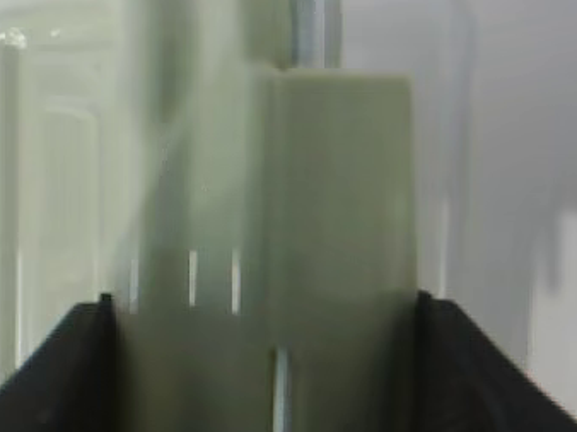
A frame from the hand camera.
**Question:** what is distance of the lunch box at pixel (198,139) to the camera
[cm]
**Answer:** Roughly 10.2 centimeters.

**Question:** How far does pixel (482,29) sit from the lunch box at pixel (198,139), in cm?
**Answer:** Roughly 7.6 centimeters.

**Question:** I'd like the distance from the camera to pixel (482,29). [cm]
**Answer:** Roughly 15.6 centimeters.

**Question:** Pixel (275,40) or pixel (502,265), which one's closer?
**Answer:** Pixel (275,40).

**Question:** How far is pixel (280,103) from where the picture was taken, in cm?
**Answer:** Roughly 9.6 centimeters.

